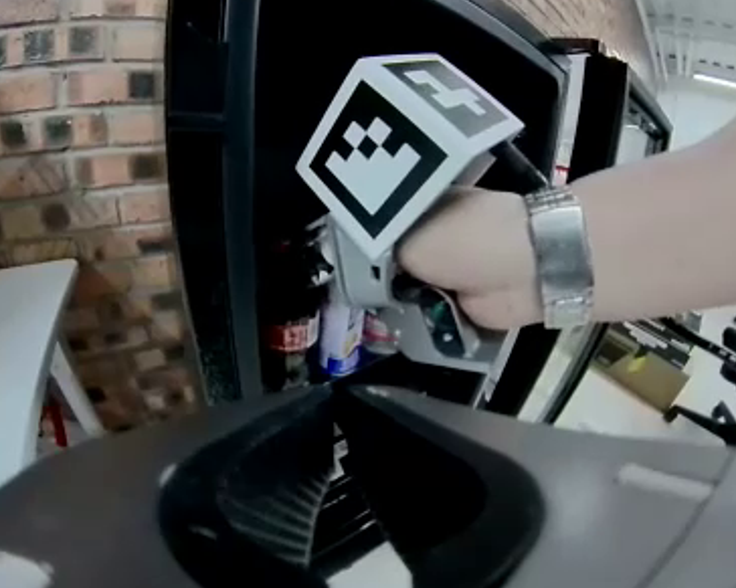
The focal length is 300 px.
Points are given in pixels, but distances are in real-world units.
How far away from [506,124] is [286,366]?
0.27 m

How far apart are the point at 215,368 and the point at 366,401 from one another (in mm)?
89

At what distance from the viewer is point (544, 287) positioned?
13.0cm

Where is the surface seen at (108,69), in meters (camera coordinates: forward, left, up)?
(0.248, 0.341, 0.284)

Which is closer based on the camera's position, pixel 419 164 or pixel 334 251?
pixel 419 164

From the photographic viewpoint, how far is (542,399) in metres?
0.71

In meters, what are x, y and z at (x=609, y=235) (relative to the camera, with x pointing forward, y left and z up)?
(0.113, -0.105, 0.021)

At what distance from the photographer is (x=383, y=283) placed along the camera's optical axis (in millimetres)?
150

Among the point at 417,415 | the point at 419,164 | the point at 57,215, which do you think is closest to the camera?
the point at 417,415

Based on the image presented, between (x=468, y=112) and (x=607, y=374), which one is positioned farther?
(x=607, y=374)

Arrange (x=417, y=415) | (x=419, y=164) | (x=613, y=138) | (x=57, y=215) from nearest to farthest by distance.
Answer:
(x=417, y=415), (x=419, y=164), (x=613, y=138), (x=57, y=215)

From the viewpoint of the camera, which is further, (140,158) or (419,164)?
(140,158)

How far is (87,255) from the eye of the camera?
0.35 meters

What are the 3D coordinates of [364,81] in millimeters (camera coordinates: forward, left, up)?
(116, 0, 95)

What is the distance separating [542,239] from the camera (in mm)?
123

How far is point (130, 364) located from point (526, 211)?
0.65 m

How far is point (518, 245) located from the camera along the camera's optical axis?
12.8 cm

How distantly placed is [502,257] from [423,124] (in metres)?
0.07

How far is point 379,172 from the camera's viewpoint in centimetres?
12.7

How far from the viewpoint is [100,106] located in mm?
267

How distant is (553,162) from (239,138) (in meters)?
0.32

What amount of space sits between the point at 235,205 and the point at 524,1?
1.15 metres

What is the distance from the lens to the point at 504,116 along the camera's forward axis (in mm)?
140
